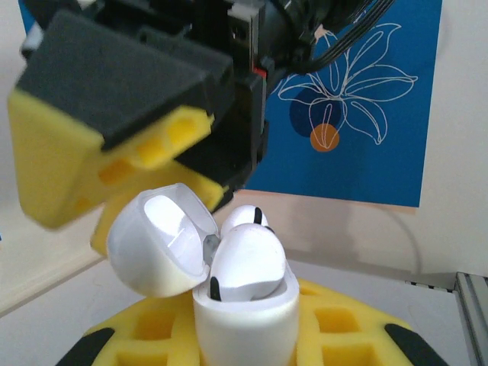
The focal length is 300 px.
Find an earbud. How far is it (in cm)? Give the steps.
Pixel: (249, 261)
Opposite edges: (213, 262), (285, 262)
Size in the image = 285 − 213 = 72 px
True size ≈ 1.5 cm
Depth = focal length × true size / size in the image = 300 × 1.5 / 72 = 6.2 cm
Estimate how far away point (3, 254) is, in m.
0.539
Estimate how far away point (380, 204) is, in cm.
62.2
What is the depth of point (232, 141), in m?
0.147
